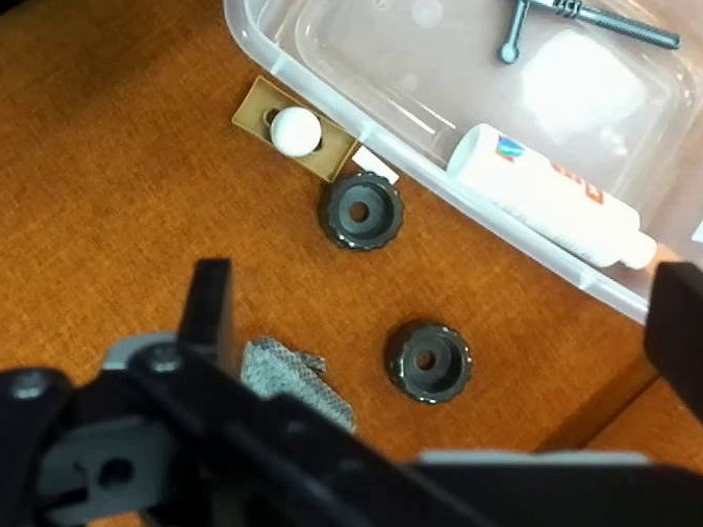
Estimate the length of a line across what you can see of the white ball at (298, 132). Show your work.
Real span ≈ 3.6 cm
Edges: (270, 132), (321, 132)
Apparent span = 321 - 270 = 51 px
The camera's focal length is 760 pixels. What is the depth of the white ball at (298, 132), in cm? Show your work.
Depth = focal length · real span / apparent span = 760 · 3.6 / 51 = 53.6 cm
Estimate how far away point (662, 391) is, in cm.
58.3
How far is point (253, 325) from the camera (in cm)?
55.0
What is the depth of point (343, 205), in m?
0.553
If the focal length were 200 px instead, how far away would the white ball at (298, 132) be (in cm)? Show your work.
Depth = focal length · real span / apparent span = 200 · 3.6 / 51 = 14.1 cm
